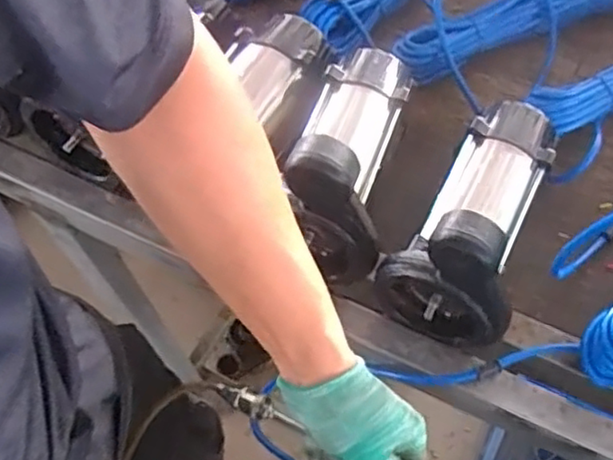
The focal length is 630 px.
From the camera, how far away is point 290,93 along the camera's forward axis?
27.33 inches

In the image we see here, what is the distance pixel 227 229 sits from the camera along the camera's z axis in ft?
1.370

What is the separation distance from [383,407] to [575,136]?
16.63 inches

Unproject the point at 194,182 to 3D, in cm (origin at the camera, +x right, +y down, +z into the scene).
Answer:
(-6.6, -2.7, 40.6)

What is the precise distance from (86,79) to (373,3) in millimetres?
527

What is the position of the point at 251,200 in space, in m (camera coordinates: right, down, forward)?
(-0.032, -0.016, 0.407)

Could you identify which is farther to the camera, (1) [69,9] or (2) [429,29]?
(2) [429,29]

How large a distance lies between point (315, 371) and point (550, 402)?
24.3 cm

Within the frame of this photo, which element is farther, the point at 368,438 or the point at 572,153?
the point at 572,153

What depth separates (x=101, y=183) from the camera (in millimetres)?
696

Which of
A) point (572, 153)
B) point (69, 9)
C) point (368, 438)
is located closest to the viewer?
point (69, 9)

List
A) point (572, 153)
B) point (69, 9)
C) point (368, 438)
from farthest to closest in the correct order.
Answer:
point (572, 153)
point (368, 438)
point (69, 9)

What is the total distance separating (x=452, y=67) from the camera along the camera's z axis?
704 mm

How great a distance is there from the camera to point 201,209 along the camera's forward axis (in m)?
0.415

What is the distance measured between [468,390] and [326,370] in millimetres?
183

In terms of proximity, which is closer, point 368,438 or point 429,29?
point 368,438

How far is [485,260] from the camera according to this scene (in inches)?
18.19

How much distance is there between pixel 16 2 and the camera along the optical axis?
0.949 feet

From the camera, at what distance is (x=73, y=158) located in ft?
2.253

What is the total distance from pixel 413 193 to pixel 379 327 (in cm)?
19.3

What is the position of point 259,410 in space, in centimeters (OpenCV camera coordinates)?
(-3.8, 15.5, 53.2)

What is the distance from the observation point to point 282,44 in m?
0.670

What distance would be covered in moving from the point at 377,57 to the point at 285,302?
0.343m
